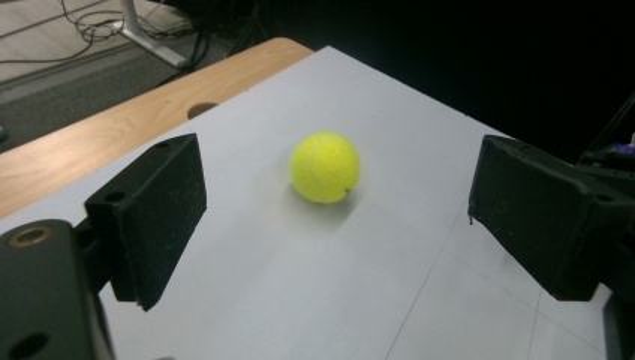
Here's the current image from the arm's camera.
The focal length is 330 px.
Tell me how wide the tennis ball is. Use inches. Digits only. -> 2.5
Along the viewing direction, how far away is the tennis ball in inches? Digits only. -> 11.0
